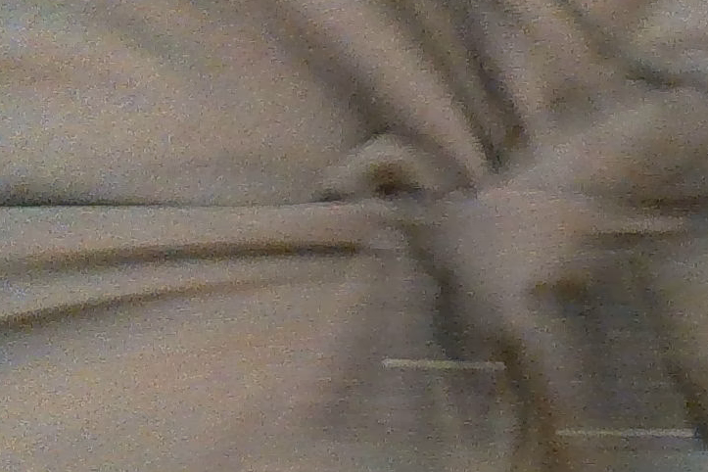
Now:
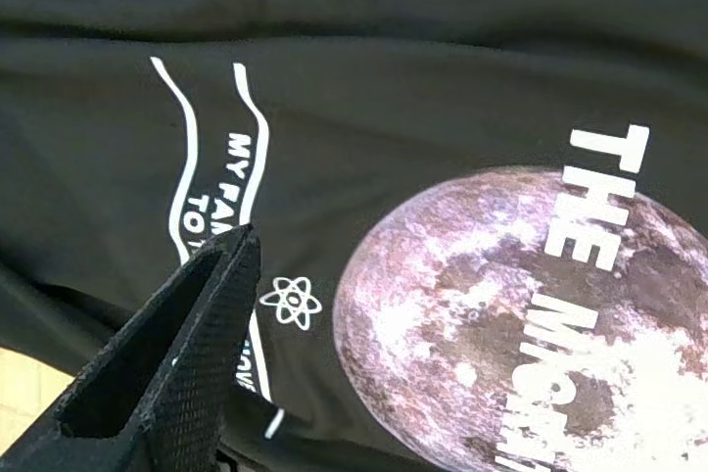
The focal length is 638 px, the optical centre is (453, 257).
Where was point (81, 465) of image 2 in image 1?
on the gripper
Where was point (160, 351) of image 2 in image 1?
on the gripper
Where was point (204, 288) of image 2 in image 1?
on the gripper
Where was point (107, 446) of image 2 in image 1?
on the gripper
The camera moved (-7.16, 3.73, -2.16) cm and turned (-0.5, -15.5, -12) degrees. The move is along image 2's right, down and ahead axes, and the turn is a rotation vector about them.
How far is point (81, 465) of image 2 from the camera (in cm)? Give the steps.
Match in image 1: it moves with the camera, so can't triangulate
Estimated depth ≈ 6.5 cm
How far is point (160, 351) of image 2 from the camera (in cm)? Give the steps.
Match in image 1: it moves with the camera, so can't triangulate
Estimated depth ≈ 8.7 cm
